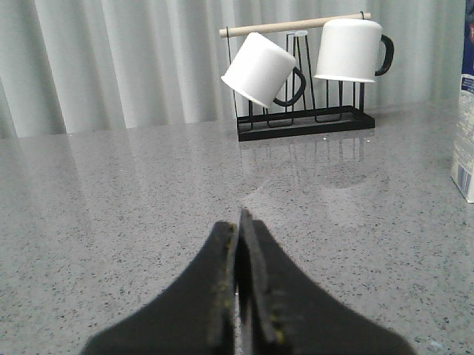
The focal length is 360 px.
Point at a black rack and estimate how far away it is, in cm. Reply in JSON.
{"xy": [298, 127], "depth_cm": 60.1}
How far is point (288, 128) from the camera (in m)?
0.642
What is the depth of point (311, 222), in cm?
33.3
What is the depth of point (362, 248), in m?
0.288
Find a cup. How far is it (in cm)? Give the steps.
Position in the image: (261, 68)
Edges: (251, 100), (284, 50)
Size in pixels = √((284 - 251)² + (100 - 50)²) = 60 px
Actual size ≈ 8.7 cm
Distance from the camera = focal length · actual size / size in pixels = 360 · 8.7 / 60 = 52.2 cm
